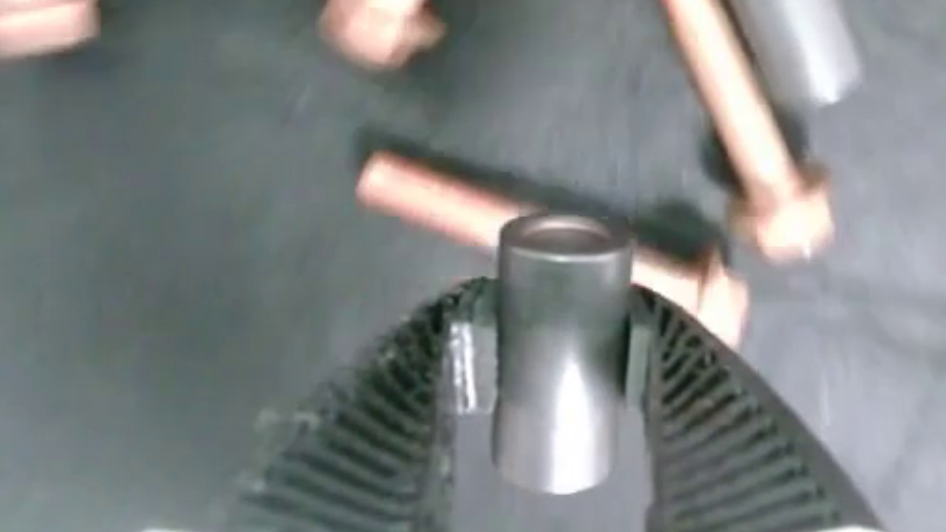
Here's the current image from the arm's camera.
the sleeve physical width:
2 cm
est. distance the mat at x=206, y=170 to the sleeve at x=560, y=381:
10 cm
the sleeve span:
4 cm
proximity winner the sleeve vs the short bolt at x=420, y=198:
the sleeve
